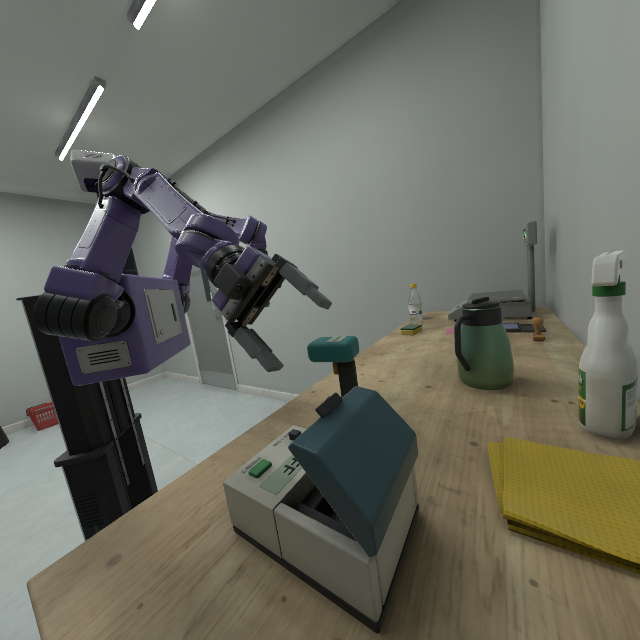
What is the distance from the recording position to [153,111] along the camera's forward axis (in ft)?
6.84

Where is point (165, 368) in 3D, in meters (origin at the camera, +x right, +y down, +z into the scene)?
(-2.606, 0.818, 4.323)

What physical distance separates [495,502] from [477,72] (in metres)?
1.99

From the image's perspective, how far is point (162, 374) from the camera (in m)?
4.27

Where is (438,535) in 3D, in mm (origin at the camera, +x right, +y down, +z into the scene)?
(128, 233, 277)

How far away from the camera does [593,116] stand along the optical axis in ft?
2.04

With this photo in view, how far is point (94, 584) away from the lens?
27.8 cm

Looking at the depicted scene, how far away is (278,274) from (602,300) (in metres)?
0.48

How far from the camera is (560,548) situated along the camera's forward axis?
9.80 inches

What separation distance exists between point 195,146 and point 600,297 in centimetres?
332.0

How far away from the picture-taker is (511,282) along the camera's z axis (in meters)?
1.47

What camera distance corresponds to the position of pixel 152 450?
2174mm

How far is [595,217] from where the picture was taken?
0.64 meters

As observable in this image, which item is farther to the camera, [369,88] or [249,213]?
[249,213]

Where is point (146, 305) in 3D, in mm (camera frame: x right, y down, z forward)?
(-449, -38, 664)

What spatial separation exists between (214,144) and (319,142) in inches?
52.20

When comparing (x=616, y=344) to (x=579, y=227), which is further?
(x=579, y=227)

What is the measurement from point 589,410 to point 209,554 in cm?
55.5

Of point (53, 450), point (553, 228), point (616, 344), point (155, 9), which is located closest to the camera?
point (616, 344)

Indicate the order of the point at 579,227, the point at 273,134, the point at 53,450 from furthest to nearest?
the point at 53,450 → the point at 273,134 → the point at 579,227

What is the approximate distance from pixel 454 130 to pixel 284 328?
1964 mm

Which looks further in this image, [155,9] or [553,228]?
[155,9]

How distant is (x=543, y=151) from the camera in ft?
4.21
